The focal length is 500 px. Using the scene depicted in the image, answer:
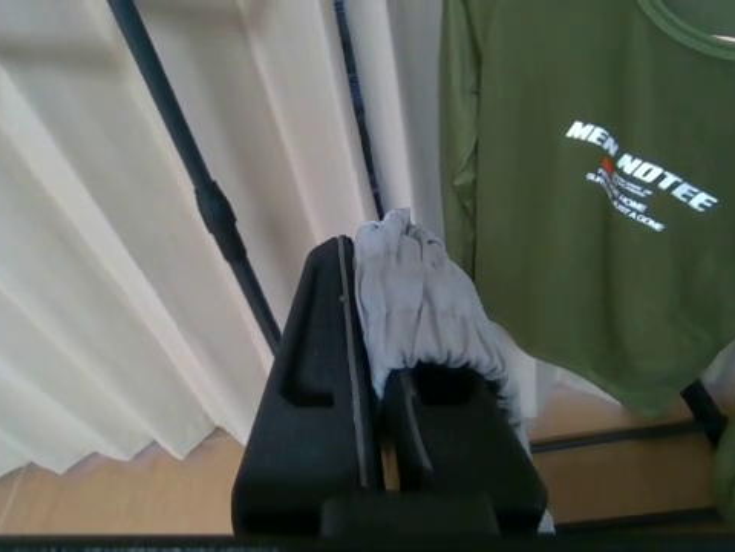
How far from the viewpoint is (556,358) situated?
2.629 feet

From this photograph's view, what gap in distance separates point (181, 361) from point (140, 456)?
530 millimetres

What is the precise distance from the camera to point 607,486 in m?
1.073

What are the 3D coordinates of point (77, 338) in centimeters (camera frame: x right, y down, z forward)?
(-58.4, 12.5, 94.8)

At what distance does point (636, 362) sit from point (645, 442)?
1.828 ft

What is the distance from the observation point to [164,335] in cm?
99.3

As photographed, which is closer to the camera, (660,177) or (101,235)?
(660,177)

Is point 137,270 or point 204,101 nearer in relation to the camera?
point 204,101

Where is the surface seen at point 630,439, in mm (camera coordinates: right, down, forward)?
(555, 350, 1129)

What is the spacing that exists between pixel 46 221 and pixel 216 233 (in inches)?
18.26

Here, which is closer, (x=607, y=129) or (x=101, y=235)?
(x=607, y=129)

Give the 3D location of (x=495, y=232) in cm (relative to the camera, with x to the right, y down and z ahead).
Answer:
(17.3, -6.1, 72.3)

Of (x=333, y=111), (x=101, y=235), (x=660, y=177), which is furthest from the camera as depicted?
(x=101, y=235)

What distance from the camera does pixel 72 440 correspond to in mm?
1319

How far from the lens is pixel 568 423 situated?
1.170 metres

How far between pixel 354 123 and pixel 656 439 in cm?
95.3

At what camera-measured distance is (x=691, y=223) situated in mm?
506

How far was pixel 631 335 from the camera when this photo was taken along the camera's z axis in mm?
651

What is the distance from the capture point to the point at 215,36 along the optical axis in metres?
0.601

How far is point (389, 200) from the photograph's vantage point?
2.448ft

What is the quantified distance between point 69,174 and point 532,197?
61.6 centimetres

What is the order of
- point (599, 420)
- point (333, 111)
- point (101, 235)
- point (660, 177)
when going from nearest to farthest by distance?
point (660, 177) < point (333, 111) < point (101, 235) < point (599, 420)

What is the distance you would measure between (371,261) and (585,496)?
45.64 inches
